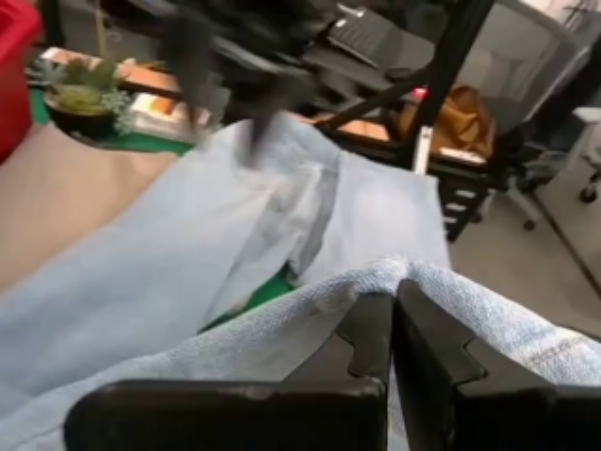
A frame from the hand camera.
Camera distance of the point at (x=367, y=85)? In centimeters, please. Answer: About 103.2 cm.
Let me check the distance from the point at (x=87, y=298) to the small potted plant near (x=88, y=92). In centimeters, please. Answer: About 44.2 cm.
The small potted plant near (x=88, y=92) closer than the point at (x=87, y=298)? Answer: No.
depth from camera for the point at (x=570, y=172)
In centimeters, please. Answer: About 304.1 cm.
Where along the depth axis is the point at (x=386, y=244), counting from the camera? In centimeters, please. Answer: About 66.0 cm.
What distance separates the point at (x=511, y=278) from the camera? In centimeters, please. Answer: About 206.7 cm.
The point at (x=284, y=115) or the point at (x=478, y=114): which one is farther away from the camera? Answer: The point at (x=478, y=114).
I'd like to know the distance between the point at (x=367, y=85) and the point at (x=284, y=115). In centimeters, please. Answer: About 78.3 cm.
